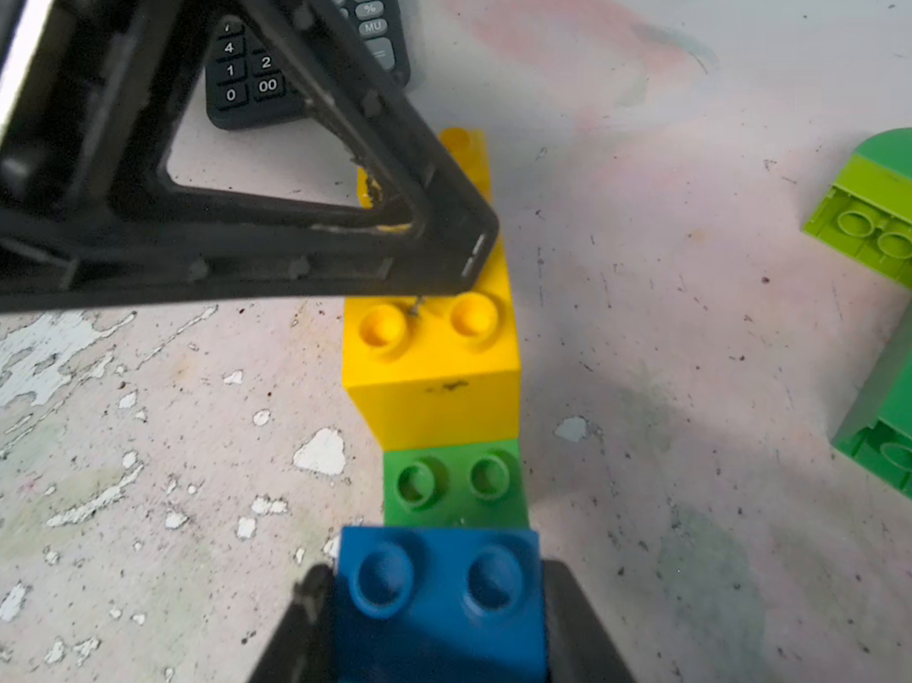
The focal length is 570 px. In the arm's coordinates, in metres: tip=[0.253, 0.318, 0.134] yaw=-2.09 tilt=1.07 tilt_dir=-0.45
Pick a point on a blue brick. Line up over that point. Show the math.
Blue brick: pixel (439, 605)
Going straight down, the gripper lands at: (428, 588)
Error right in the picture ~ 0.004 m
Error up in the picture ~ -0.003 m
Picture right, in the arm's axes = (cos(yaw), sin(yaw)) = (cos(-2.09), sin(-2.09)) = (-0.496, -0.868)
Picture up, in the arm's axes = (-sin(yaw), cos(yaw)) = (0.868, -0.496)
Move = error right * picture right + error up * picture up = 0.004 * (-0.496, -0.868) + (-0.003) * (0.868, -0.496) = (-0.005, -0.002) m
Target = tip + move = (0.253, 0.318) + (-0.005, -0.002) = (0.248, 0.316) m
Distance to move = sqrt((-0.005)**2 + (-0.002)**2) = 0.005 m
Lined up already (within 0.02 m)? 0.005 < 0.02, so yes
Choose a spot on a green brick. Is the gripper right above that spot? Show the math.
Green brick: pixel (455, 482)
Going straight down, the gripper lands at: (428, 588)
Error right in the picture ~ 0.004 m
Error up in the picture ~ 0.019 m
Picture right, in the arm's axes = (cos(yaw), sin(yaw)) = (cos(-2.09), sin(-2.09)) = (-0.496, -0.868)
Picture up, in the arm's axes = (-sin(yaw), cos(yaw)) = (0.868, -0.496)
Move = error right * picture right + error up * picture up = 0.004 * (-0.496, -0.868) + 0.019 * (0.868, -0.496) = (0.015, -0.013) m
Target = tip + move = (0.253, 0.318) + (0.015, -0.013) = (0.268, 0.305) m
Distance to move = sqrt(0.015**2 + (-0.013)**2) = 0.01985 m
Lined up (within 0.02 m)? 0.01985 < 0.02, so yes
